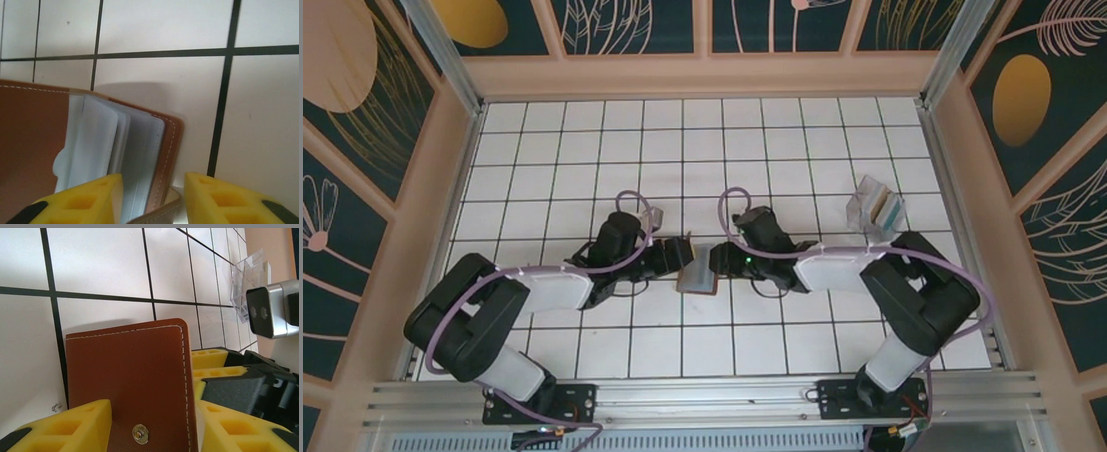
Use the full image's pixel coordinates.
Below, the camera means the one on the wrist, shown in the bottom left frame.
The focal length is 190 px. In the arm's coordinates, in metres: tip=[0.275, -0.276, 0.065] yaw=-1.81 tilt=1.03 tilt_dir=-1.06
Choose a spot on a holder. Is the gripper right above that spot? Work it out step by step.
Holder: at (247, 279)
Spot straight below the gripper: (151, 408)
Gap right in the picture ≈ 0.345 m
Gap up in the picture ≈ 0.213 m
Picture right, in the arm's axes = (cos(yaw), sin(yaw)) = (cos(-1.81), sin(-1.81)) = (-0.237, -0.972)
Picture up, in the arm's axes = (-sin(yaw), cos(yaw)) = (0.972, -0.237)
Move = gap right × picture right + gap up × picture up = 0.345 × (-0.237, -0.972) + 0.213 × (0.972, -0.237) = (0.125, -0.386) m
New position = tip + move = (0.275, -0.276) + (0.125, -0.386) = (0.400, -0.662) m
Distance to move = √(0.125² + (-0.386)²) = 0.406 m
Lined up (within 0.02 m)? 0.406 ≥ 0.02, so no
